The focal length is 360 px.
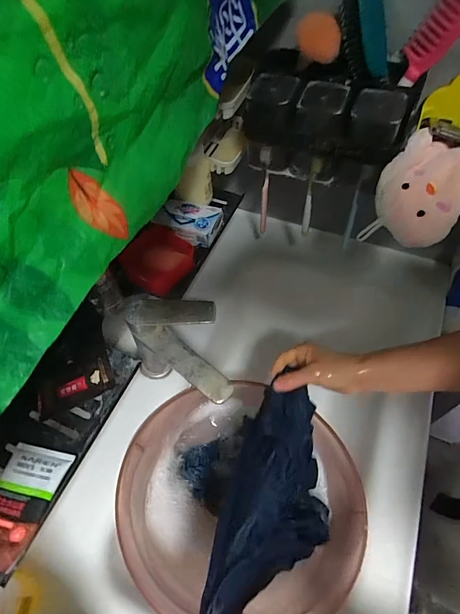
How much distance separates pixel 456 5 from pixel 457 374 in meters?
0.448

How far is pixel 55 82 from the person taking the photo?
0.566ft

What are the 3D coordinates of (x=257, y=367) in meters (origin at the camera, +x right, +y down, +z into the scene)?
(0.058, 0.128, 0.766)

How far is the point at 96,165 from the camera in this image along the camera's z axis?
0.707 feet

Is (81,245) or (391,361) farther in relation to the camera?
(391,361)

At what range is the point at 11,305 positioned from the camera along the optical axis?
18.6 centimetres

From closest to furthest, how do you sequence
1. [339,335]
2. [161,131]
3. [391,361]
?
[161,131] → [391,361] → [339,335]

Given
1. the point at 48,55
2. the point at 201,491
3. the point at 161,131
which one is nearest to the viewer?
the point at 48,55

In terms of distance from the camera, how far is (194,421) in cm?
61.1

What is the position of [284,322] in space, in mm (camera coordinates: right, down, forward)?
(116, 34, 765)

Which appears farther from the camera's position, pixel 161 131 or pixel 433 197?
pixel 433 197

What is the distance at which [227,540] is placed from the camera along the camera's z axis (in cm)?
34.1

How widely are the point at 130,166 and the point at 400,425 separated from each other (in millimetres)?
506

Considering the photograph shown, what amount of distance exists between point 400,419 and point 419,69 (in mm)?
493

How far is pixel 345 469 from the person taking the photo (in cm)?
56.5

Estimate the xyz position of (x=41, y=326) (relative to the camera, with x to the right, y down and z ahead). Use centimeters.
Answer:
(-10.1, 1.0, 19.4)

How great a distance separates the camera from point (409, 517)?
0.467 metres

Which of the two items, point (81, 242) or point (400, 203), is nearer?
point (81, 242)

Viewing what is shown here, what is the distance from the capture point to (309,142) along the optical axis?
0.509 metres

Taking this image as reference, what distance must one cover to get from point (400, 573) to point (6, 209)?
0.540 meters

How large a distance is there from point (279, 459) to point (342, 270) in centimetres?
43.8

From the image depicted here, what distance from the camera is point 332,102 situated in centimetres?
48.0

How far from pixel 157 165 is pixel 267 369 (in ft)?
1.882
